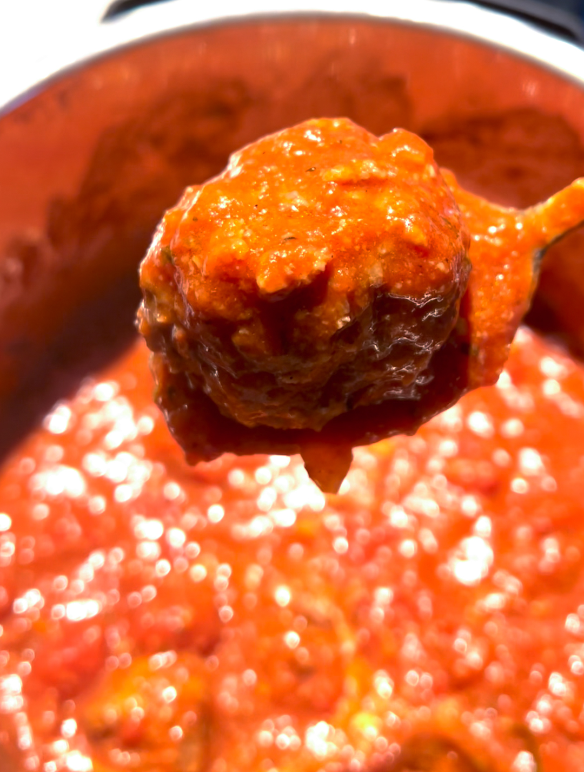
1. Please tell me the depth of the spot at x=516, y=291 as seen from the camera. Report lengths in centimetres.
17.4 cm.
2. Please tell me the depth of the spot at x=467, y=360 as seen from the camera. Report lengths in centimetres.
17.4 cm.
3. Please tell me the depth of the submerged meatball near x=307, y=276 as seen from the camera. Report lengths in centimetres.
14.1 cm.
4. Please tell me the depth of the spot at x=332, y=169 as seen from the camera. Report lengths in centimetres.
15.1 cm.
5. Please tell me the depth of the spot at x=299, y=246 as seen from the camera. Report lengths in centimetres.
14.3 cm.
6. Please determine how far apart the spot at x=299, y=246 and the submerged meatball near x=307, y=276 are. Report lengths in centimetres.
0.5 cm.
